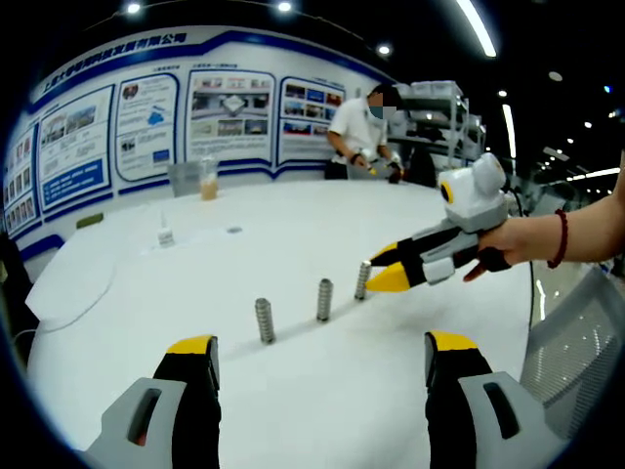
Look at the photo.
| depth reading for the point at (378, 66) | 7.9ft. |
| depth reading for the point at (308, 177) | 8.5ft. |
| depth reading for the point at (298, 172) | 8.1ft. |
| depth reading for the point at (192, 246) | 1.3ft. |
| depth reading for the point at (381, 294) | 0.9ft. |
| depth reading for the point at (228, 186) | 6.7ft. |
